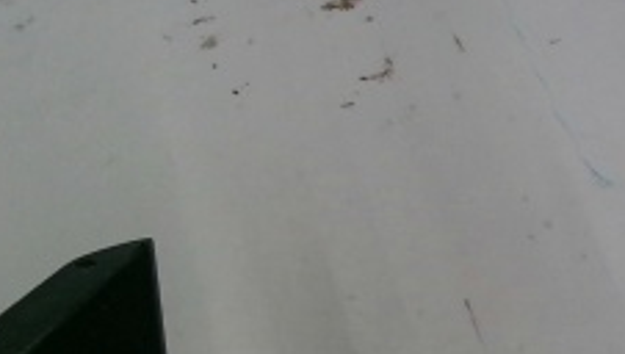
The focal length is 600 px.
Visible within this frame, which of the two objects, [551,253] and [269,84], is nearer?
[551,253]

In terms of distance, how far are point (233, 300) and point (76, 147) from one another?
7.9 cm

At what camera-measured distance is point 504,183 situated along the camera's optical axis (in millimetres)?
217

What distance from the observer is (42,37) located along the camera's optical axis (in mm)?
238

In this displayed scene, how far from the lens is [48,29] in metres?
0.240

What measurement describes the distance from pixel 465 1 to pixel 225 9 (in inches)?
3.74

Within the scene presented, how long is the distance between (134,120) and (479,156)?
0.127 metres

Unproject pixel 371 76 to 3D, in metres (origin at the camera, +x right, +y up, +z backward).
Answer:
(0.023, 0.038, -0.232)

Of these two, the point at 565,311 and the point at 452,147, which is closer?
the point at 565,311

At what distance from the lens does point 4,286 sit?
20.6cm

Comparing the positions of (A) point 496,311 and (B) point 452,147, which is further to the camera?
(B) point 452,147

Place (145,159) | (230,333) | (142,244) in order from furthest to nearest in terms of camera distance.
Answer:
(145,159) > (230,333) > (142,244)

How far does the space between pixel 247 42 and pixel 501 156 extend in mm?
105

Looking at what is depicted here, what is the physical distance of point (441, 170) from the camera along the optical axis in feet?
0.718

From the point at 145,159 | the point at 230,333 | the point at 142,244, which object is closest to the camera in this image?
the point at 142,244

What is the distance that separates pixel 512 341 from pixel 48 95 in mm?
187

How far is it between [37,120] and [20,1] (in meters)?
0.050

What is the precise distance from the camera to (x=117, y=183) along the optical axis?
218 millimetres

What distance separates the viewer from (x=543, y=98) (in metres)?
0.229

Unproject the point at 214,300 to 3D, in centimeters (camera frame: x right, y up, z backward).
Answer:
(-3.2, -4.2, -20.4)

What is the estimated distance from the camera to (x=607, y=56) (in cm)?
23.5

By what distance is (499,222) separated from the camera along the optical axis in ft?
0.695

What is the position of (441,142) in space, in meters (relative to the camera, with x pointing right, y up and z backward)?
(0.048, 0.013, -0.223)
